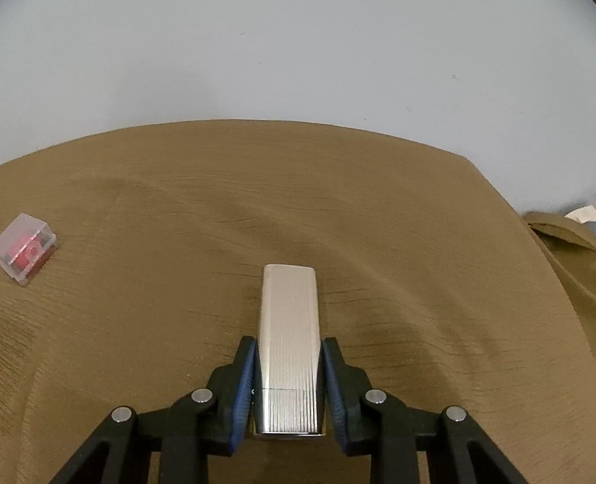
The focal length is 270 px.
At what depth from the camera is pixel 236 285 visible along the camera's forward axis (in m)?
0.150

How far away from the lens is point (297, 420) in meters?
0.084

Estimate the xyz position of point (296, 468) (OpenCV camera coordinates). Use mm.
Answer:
(1, 94, 83)

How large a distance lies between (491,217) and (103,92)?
558 millimetres

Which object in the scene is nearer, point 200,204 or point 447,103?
point 200,204

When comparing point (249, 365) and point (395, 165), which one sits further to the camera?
point (395, 165)

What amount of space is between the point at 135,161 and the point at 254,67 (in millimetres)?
197

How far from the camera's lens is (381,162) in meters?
0.287

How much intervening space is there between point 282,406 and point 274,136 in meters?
0.288

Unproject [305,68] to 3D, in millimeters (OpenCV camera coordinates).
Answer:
(12, -235, 309)

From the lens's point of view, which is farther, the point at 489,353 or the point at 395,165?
the point at 395,165

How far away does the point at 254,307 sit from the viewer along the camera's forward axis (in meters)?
0.141

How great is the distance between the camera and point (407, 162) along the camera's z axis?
30.0 cm

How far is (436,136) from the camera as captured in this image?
1.200ft

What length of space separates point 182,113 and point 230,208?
0.249 metres

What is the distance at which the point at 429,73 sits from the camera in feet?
0.980

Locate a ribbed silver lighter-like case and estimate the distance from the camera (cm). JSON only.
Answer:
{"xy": [289, 329], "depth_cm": 11.1}

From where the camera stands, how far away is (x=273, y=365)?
0.323 ft
